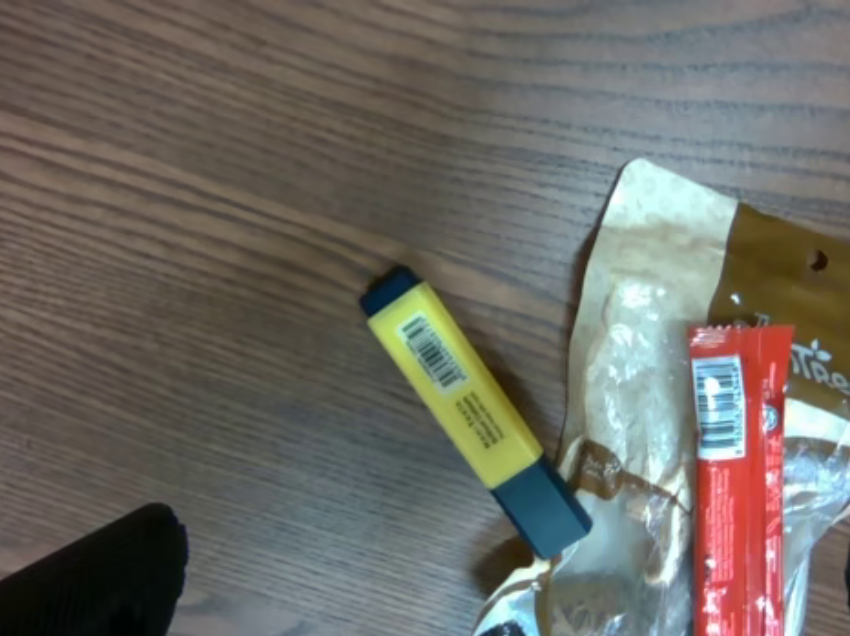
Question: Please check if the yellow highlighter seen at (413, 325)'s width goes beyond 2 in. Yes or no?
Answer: No

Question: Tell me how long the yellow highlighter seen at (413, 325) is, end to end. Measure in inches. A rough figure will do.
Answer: 5 in

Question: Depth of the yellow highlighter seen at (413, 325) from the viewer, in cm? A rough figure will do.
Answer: 21 cm

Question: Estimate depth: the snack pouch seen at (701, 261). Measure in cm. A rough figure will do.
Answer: 21 cm

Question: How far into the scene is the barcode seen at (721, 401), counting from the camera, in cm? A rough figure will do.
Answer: 19 cm

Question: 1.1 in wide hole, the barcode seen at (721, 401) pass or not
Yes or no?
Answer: Yes

